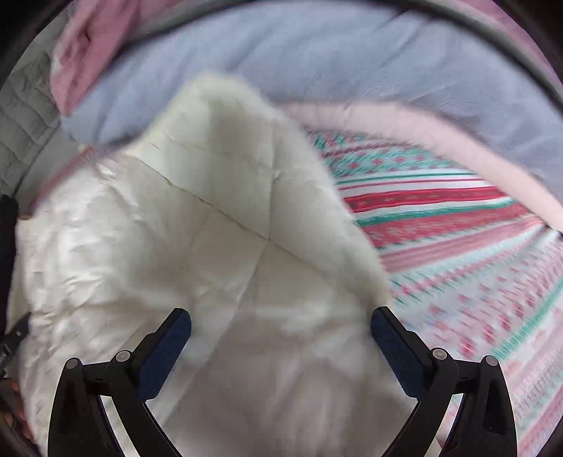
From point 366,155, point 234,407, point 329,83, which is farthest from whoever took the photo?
point 366,155

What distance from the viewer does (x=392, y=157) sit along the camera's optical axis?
6.70 inches

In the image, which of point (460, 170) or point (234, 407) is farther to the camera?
point (460, 170)

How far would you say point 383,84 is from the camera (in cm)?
11.2

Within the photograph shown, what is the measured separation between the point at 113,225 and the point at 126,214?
1.8cm

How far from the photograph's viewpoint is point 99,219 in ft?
0.562

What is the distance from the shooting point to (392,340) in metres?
0.088

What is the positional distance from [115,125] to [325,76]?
0.741 feet

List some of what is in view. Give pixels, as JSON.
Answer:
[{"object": "striped bedspread", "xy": [457, 264]}]

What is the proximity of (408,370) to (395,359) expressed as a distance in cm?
1.3

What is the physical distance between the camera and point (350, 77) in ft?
0.378

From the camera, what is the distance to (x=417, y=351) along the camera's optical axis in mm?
69

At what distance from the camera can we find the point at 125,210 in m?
0.168

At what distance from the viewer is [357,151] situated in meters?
0.175

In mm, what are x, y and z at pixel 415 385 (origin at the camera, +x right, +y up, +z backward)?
(53, -57, -61)

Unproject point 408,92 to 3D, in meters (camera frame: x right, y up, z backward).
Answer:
(0.092, 0.111, -0.111)

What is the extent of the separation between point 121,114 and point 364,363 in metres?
0.306

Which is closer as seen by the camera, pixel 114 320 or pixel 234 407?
pixel 234 407
